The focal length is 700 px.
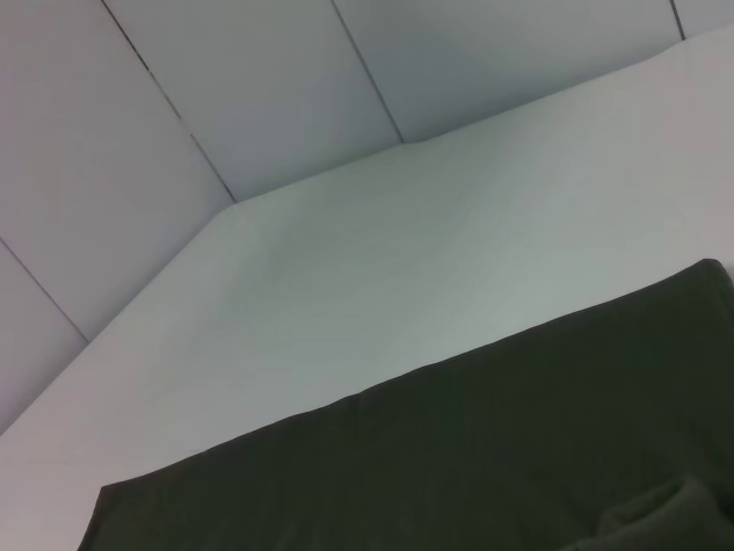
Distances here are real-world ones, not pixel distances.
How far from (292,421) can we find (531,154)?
0.404 m

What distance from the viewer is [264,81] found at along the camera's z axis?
1.090 m

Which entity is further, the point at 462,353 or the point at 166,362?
the point at 166,362

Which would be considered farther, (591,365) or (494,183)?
(494,183)

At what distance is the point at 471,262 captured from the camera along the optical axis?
639mm

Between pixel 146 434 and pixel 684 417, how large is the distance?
499 mm

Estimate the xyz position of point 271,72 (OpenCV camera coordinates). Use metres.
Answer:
(-0.144, -0.308, 1.073)

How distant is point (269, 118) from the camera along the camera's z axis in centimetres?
113.2

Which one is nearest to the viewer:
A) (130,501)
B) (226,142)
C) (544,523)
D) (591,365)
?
(544,523)

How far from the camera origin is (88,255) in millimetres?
1065

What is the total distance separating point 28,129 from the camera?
1.020 m

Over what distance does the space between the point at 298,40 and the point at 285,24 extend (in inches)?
1.04

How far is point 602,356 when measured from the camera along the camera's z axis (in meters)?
0.446

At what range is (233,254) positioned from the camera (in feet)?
3.381

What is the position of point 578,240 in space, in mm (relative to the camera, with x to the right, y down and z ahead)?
(173, -29, 577)

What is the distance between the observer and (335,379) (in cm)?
58.8

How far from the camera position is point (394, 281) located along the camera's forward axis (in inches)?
27.06

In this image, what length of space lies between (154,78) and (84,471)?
28.81 inches

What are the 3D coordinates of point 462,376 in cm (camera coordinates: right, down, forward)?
(6.8, 7.2, 50.2)

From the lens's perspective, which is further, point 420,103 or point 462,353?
point 420,103

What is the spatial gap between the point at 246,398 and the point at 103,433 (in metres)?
0.200

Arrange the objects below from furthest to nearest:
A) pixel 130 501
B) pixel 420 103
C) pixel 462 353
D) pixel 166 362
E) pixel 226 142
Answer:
pixel 226 142, pixel 420 103, pixel 166 362, pixel 130 501, pixel 462 353

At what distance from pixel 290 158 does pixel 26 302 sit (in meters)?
0.452
